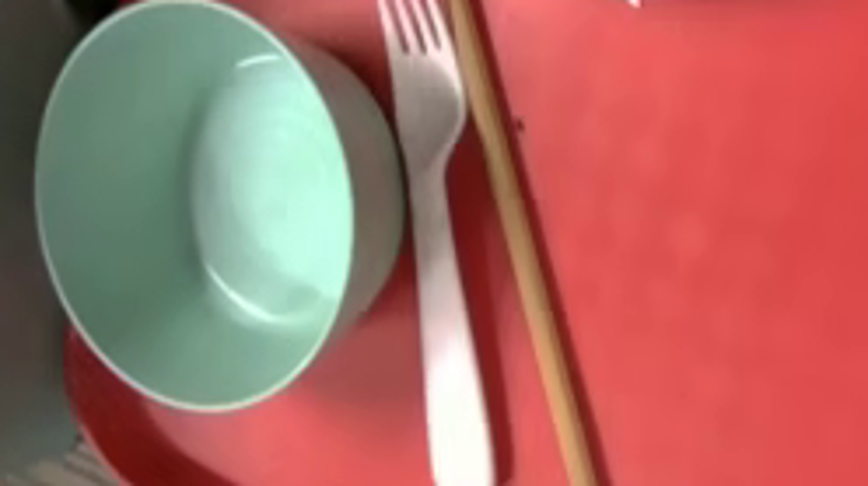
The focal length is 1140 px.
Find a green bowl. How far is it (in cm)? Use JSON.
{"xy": [222, 180], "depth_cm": 37.4}
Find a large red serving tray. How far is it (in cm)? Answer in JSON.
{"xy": [834, 138], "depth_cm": 29.2}
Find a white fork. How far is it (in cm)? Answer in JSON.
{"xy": [421, 57], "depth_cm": 33.5}
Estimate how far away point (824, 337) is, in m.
0.298
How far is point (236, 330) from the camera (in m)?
0.362
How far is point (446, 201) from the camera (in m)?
0.340
